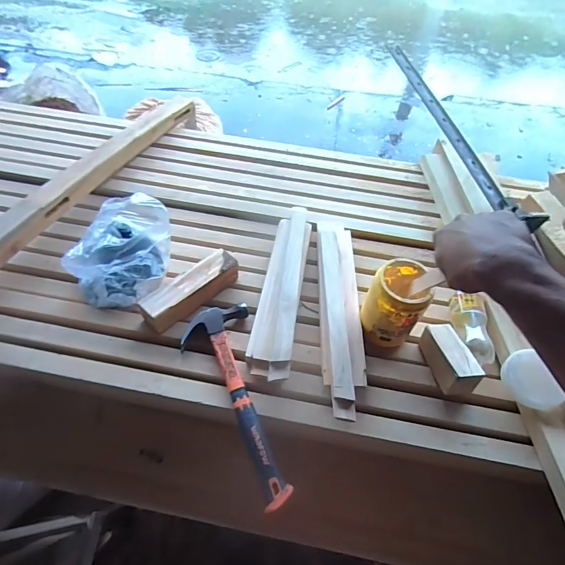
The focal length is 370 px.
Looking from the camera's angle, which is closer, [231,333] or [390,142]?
[231,333]

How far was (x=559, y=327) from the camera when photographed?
0.315m

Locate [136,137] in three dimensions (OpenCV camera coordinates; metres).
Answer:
(-0.344, -0.341, 0.877)

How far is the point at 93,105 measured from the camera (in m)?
1.456

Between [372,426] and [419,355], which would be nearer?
[372,426]

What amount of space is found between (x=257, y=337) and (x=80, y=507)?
1.073 m

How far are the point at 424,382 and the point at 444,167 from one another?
53.6cm

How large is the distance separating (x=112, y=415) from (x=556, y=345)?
0.653 metres

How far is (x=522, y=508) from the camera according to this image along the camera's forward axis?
2.157ft

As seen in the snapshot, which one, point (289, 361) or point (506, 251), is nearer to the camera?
point (506, 251)

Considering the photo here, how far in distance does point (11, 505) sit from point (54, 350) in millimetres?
861

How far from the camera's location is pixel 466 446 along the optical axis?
1.856ft

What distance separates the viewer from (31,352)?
2.032 ft

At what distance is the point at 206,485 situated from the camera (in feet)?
2.042

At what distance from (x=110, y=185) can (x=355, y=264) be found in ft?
1.873

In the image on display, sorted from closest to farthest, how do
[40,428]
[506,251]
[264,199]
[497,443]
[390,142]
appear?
[506,251], [497,443], [40,428], [264,199], [390,142]

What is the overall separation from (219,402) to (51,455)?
1.079 ft

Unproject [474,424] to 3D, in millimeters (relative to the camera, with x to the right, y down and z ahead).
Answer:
(299, 220, 579)

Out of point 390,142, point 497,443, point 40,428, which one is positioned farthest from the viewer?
point 390,142

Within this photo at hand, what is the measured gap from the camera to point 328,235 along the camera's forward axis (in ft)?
2.430

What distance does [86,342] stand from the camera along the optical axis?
630 mm

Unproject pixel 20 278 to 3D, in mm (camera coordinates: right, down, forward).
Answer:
(-614, -10, 875)

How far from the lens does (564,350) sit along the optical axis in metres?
0.317
